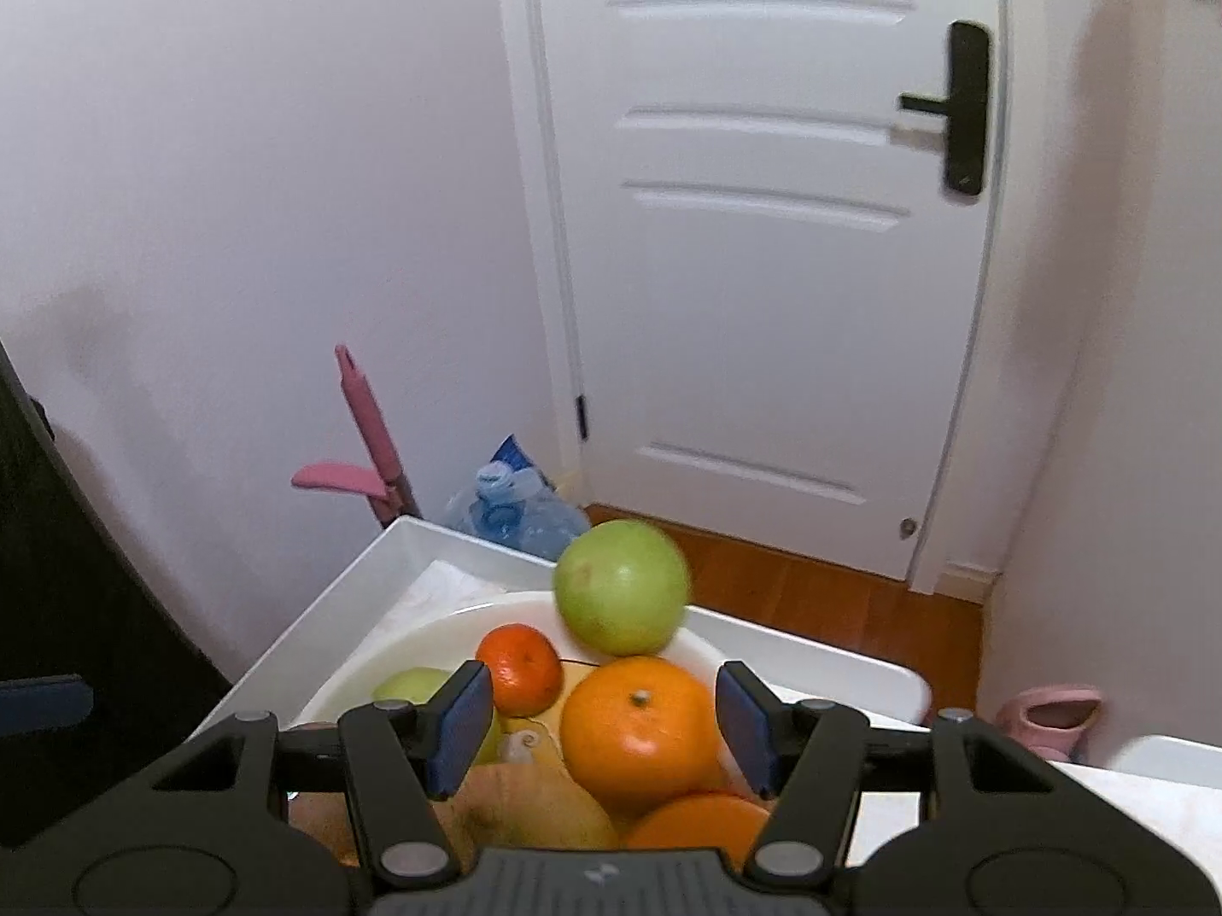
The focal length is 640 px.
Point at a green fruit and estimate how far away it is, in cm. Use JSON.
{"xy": [622, 582], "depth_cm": 23.1}
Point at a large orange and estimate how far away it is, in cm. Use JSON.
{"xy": [635, 732], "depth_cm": 20.9}
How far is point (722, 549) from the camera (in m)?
1.387
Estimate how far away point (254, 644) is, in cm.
78.2
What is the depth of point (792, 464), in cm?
120.5
